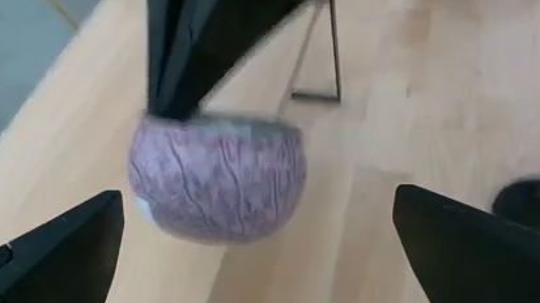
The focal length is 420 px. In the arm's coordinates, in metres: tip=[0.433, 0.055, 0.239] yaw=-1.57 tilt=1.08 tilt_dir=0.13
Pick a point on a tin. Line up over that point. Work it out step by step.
Tin: at (216, 173)
Where the gripper would land: (265, 230)
Error right in the picture ≈ -0.010 m
Error up in the picture ≈ 0.012 m
Picture right, in the arm's axes = (cos(yaw), sin(yaw)) = (cos(-1.57), sin(-1.57)) = (0.001, -1.000)
Picture up, in the arm's axes = (-sin(yaw), cos(yaw)) = (1.000, 0.001)
Move = error right × picture right + error up × picture up = -0.010 × (0.001, -1.000) + 0.012 × (1.000, 0.001) = (0.012, 0.010) m
Goal = tip + move = (0.433, 0.055) + (0.012, 0.010) = (0.445, 0.065) m
Length of the move = √(0.012² + 0.010²) = 0.016 m
Already lined up (within 0.02 m)? 0.016 < 0.02, so yes
